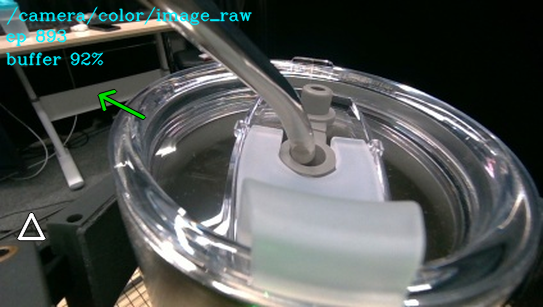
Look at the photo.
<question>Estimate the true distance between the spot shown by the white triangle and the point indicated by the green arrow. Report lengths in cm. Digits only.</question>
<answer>88</answer>
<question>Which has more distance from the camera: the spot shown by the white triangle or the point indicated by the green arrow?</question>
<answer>point indicated by the green arrow</answer>
